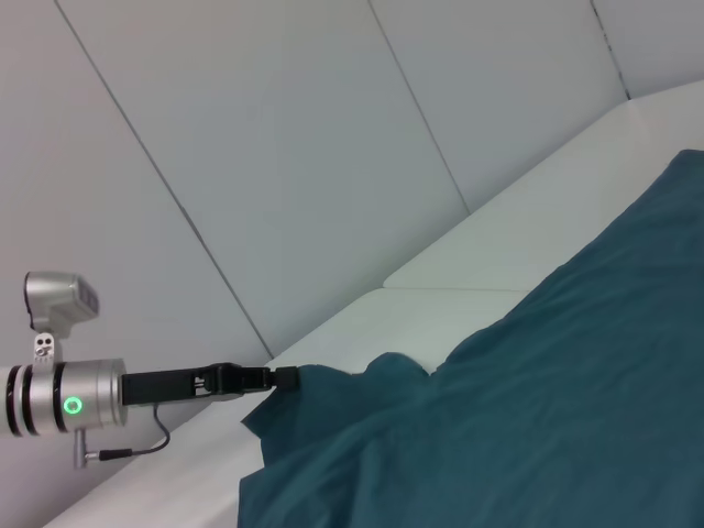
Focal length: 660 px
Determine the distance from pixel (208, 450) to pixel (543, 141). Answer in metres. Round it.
0.73 metres
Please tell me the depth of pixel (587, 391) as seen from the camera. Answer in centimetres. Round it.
46 centimetres
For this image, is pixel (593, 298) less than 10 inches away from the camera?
no
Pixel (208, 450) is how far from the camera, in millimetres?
709 millimetres
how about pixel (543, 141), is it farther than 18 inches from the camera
yes
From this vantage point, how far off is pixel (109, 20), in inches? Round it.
31 inches
